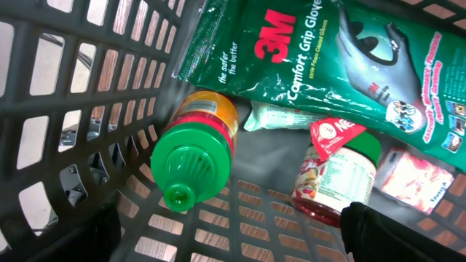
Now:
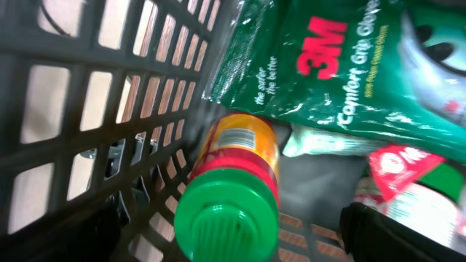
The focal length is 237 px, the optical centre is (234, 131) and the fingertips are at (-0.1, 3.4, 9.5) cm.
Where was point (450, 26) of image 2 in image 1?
[376, 24]
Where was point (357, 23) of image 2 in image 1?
[305, 16]
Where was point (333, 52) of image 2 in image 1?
[284, 39]
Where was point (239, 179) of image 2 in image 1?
[202, 128]
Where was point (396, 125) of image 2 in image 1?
[332, 101]
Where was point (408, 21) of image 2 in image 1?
[344, 17]
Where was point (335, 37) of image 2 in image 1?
[286, 27]
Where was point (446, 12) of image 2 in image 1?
[373, 12]
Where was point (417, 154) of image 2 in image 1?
[347, 124]
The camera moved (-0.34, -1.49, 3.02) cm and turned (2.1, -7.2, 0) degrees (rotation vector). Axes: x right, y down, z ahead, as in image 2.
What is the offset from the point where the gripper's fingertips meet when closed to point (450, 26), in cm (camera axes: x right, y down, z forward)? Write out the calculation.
Match in image 1: (376, 24)
Lens distortion: small
With the camera's turn undone = (376, 24) rotated by (-2.1, 7.2, 0) degrees = (417, 25)
Parallax in x = 417 - 450 = -33 px
Pixels from centre = 417 - 234 = 183 px
Depth = (focal length * move right - pixels from centre * move ahead) / parallax = (237 * (-0.34) - 183 * 3.02) / (-33) = (-80.58 - 552.66) / (-33) = -633.24 / (-33) = 19.2 cm
Right of the camera ≈ 17.7 cm
Down from the camera ≈ -8.6 cm
Offset = (right, down, depth) - fingertips = (17.7, -8.6, 19.2) - (-0.1, 3.4, 9.5) = (17.8, -12.0, 9.7) cm
Would the fingertips close on that exact spot? no
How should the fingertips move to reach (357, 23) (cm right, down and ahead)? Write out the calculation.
Match in image 1: (305, 16)
Lens distortion: small
With the camera's turn undone = (305, 16) rotated by (-2.1, 7.2, 0) degrees = (337, 21)
Parallax in x = 337 - 357 = -20 px
Pixels from centre = 337 - 234 = 103 px
Depth = (focal length * move right - pixels from centre * move ahead) / parallax = (237 * (-0.34) - 103 * 3.02) / (-20) = (-80.58 - 311.06) / (-20) = -391.64 / (-20) = 19.6 cm
Right of the camera = (x - centre x) * depth / focal length = (357 - 234) * 19.6 / 237 = 10.2 cm
Down from the camera = (y - centre y) * depth / focal length = (23 - 131) * 19.6 / 237 = -8.9 cm
Offset = (right, down, depth) - fingertips = (10.2, -8.9, 19.6) - (-0.1, 3.4, 9.5) = (10.3, -12.3, 10.1) cm
Would the fingertips close on that exact spot? no
